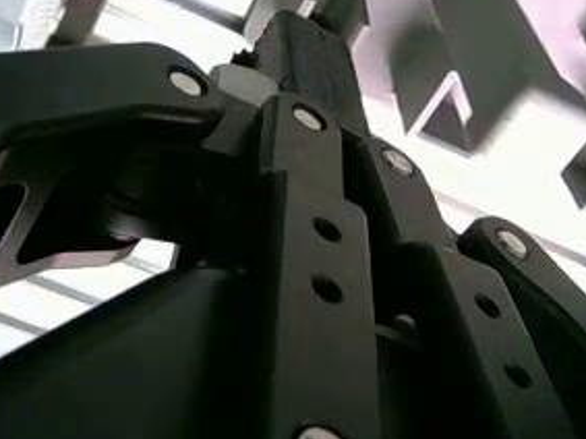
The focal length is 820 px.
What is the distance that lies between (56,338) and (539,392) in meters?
0.050

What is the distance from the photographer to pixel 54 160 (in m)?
0.100

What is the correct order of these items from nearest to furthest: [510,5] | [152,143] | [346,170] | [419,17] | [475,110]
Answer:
[152,143], [346,170], [475,110], [510,5], [419,17]

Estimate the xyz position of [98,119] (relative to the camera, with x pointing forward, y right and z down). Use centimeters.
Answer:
(10.0, -2.4, -1.3)

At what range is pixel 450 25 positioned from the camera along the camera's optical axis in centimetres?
32.0

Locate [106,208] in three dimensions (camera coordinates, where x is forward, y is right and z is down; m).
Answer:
(0.111, -0.025, -0.002)

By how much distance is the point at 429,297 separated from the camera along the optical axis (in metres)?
0.102

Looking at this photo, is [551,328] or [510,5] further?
[510,5]

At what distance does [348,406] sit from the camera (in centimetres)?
7.5

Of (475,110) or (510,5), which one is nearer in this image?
(475,110)

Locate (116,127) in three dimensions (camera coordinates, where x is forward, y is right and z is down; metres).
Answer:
(0.104, -0.023, -0.012)

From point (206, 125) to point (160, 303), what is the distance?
1.42 inches

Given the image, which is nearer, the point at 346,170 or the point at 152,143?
the point at 152,143

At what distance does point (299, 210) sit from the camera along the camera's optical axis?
0.099m

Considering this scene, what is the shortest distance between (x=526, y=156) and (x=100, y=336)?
19.3 centimetres

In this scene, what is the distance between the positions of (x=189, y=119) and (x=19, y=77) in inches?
0.93

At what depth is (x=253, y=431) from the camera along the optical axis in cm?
6.9

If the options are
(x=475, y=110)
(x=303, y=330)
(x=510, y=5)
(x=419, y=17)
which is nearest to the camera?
(x=303, y=330)

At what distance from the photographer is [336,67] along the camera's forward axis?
0.504 feet

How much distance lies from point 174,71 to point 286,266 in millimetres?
44

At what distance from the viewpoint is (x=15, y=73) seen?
9.8 centimetres

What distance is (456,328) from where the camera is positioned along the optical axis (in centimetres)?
9.5

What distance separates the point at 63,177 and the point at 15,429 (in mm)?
45
